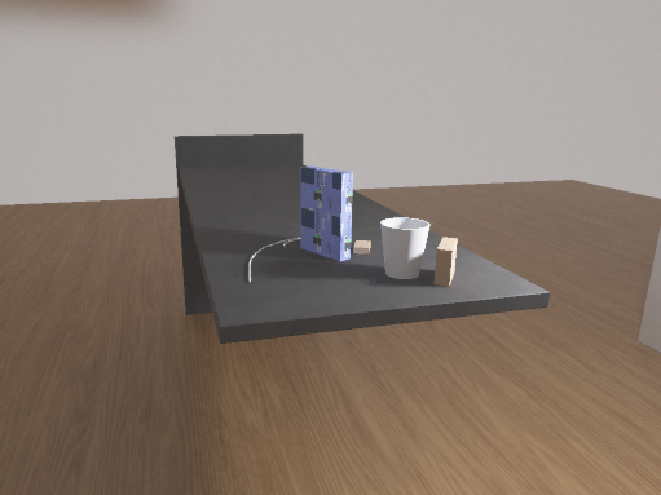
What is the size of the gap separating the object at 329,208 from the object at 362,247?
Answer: 31 mm
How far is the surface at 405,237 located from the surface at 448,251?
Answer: 78 mm
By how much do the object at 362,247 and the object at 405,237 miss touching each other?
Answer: 98 mm
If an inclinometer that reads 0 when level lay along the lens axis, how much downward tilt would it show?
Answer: 16°
